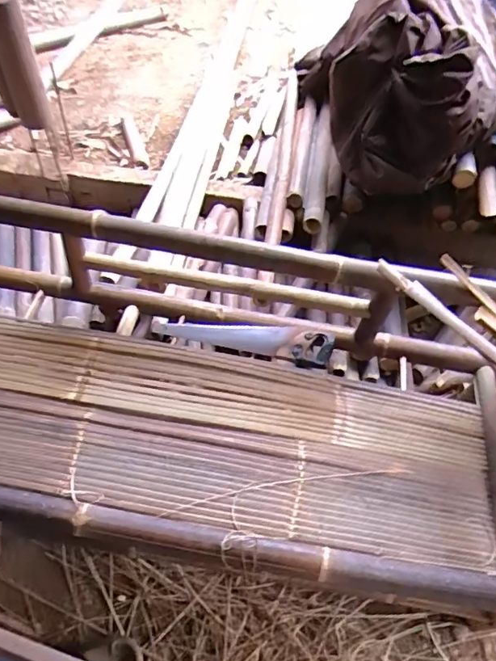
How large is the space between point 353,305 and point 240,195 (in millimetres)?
874

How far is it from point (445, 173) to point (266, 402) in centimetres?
88.0

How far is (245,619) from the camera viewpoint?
1234mm

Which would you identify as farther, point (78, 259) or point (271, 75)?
point (271, 75)

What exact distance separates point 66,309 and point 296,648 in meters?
1.16

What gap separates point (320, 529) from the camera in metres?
1.09

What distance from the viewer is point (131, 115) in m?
2.02

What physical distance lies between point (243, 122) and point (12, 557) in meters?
1.83

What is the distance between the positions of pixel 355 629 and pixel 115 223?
3.839 ft

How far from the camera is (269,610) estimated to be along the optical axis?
1.25 meters

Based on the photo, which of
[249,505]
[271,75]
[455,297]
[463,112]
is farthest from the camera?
[271,75]

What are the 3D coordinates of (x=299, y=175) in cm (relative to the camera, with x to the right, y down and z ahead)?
(18.9, -56.9, 183.7)

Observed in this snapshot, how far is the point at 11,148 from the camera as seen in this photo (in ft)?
6.20

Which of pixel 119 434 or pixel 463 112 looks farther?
pixel 463 112

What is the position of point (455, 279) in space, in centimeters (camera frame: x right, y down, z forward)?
(49.9, -12.1, 119.8)

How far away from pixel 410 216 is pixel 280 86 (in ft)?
3.73

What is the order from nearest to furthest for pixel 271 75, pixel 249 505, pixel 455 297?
pixel 249 505 < pixel 455 297 < pixel 271 75

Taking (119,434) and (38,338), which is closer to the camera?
(119,434)

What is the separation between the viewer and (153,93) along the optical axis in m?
2.26

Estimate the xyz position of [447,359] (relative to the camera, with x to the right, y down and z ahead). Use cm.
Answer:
(57.1, 8.2, 141.5)

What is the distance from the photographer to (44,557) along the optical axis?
1.27m

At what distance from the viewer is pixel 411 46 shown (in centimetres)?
140.3

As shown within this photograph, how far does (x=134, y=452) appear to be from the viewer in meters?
1.15
